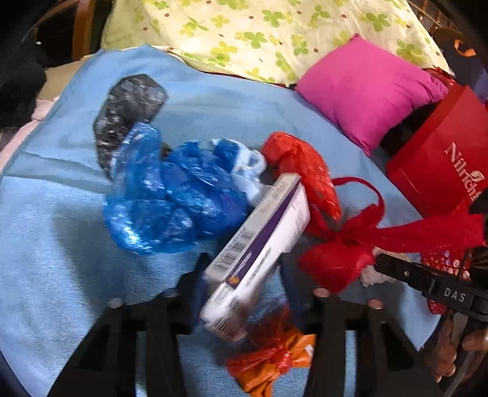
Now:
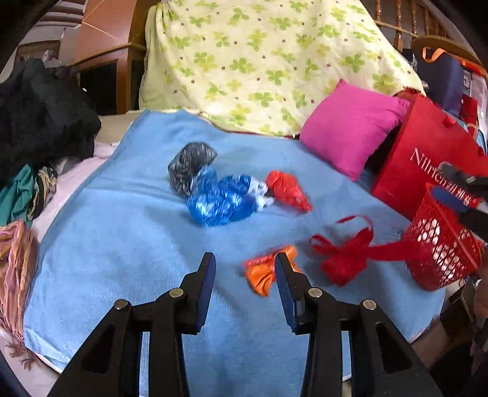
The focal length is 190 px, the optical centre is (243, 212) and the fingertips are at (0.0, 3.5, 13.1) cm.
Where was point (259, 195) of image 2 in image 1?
[251, 178]
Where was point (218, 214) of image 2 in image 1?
[165, 240]
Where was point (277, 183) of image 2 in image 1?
[287, 157]
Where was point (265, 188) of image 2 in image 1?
[263, 164]
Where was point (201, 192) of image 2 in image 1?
[128, 187]
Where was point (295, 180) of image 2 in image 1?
[316, 153]
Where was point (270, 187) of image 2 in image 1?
[273, 162]
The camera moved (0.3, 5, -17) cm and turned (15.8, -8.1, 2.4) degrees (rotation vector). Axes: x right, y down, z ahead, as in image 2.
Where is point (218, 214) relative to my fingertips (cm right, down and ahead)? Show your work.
Same point in image 1: (165, 240)
Lens distortion: small
With the camera's turn undone = (165, 240) rotated by (-15.8, 8.1, -2.4) degrees = (192, 297)
Shift in y = 297 - 214 = 83 px
Pixels from centre = 297 - 212 = 85 px
Depth = (focal length * move down - pixels from centre * move ahead) / shift = (190 * 5 - 85 * (-17)) / 83 = (950 - (-1445)) / 83 = 2395 / 83 = 28.9 cm
Right of the camera = (x - centre x) * depth / focal length = (218 - 243) * 28.9 / 190 = -3.8 cm
Down from the camera = (y - centre y) * depth / focal length = (214 - 212) * 28.9 / 190 = 0.3 cm
Offset = (right, down, depth) - fingertips = (-3.8, 0.3, 28.9) - (0.0, 3.5, 13.1) = (-3.8, -3.2, 15.8) cm
If I closed now, would that point be between the fingertips? no
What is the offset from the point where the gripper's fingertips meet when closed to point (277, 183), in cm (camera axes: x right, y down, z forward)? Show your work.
Same point in image 1: (287, 157)
Lens distortion: small
With the camera's turn undone = (287, 157) rotated by (-15.8, 8.1, -2.4) degrees = (313, 207)
Shift in x = 313 - 277 = 36 px
Pixels from centre = 313 - 243 = 70 px
Depth = (focal length * move right - pixels from centre * move ahead) / shift = (190 * 0.3 - 70 * (-17)) / 36 = (57 - (-1190)) / 36 = 1247 / 36 = 34.6 cm
Right of the camera = (x - centre x) * depth / focal length = (277 - 243) * 34.6 / 190 = 6.2 cm
Down from the camera = (y - centre y) * depth / focal length = (183 - 212) * 34.6 / 190 = -5.3 cm
Offset = (right, down, depth) - fingertips = (6.2, -5.3, 34.6) - (0.0, 3.5, 13.1) = (6.2, -8.8, 21.5) cm
If I closed now, would that point be between the fingertips? no
